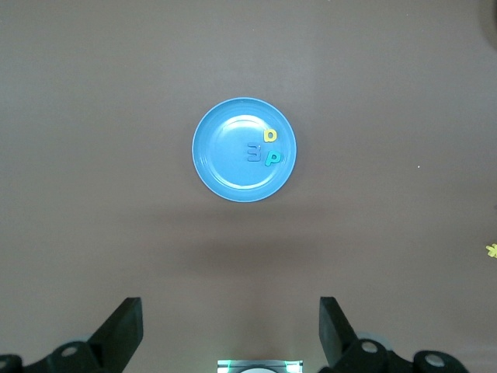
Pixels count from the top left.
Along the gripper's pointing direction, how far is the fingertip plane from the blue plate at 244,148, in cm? 43.1 centimeters
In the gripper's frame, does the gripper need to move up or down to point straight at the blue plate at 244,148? up
